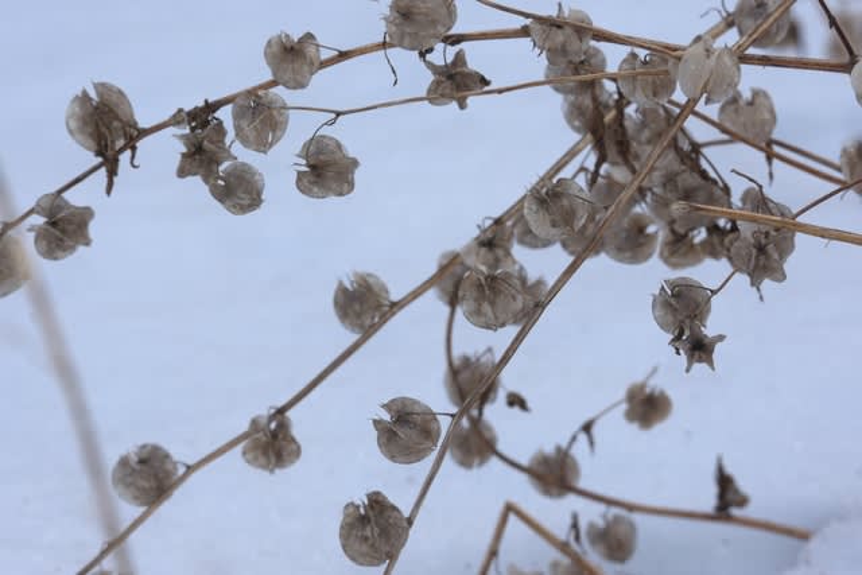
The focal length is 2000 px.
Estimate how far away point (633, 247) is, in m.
0.724
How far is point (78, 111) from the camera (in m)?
0.632
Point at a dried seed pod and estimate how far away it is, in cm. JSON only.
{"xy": [372, 531], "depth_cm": 60.0}
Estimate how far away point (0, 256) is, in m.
0.634
